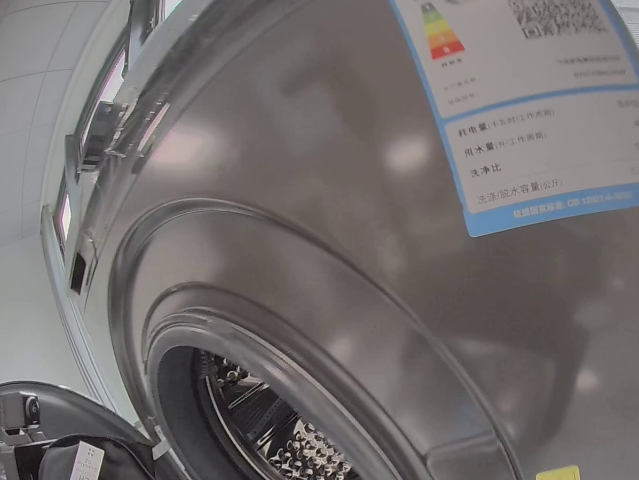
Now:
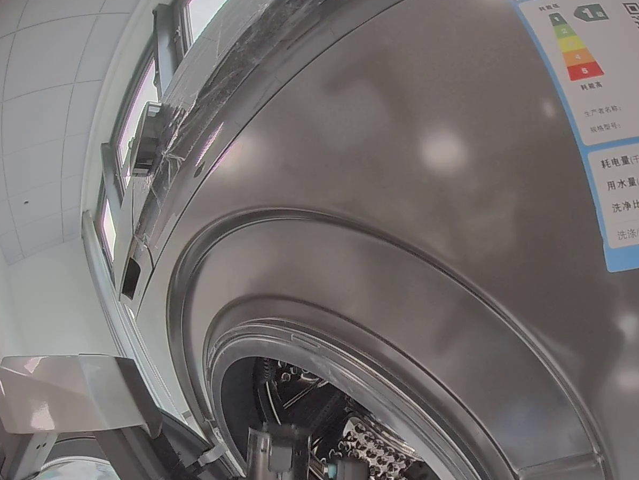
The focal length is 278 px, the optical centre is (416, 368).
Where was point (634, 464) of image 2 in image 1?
[533, 444]
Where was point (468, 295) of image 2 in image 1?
[353, 276]
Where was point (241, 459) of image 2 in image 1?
[181, 456]
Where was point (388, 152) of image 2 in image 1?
[285, 146]
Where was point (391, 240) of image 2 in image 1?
[287, 227]
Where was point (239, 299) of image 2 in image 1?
[171, 289]
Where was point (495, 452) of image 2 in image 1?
[401, 436]
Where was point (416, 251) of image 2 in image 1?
[308, 236]
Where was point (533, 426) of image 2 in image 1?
[430, 407]
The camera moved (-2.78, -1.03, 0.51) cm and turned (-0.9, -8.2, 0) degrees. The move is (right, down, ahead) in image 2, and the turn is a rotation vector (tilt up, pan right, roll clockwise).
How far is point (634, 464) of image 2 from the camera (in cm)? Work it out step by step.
Same point in image 1: (533, 444)
Lens distortion: too large to triangulate
Depth by eye ≈ 9.5 cm
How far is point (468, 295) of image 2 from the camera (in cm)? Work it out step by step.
Same point in image 1: (353, 276)
Lens distortion: small
Without the rotation = (353, 276) rotated by (0.9, 8.2, 0) degrees = (394, 273)
Shift in x = 394 - 468 = -74 px
Pixels from centre = 394 - 416 = -22 px
Depth = (focal length * move right - pixels from centre * move ahead) / shift = (278 * (-2.78) - (-22) * 0.51) / (-74) = (-772.84 - (-11.22)) / (-74) = -761.62 / (-74) = 10.3 cm
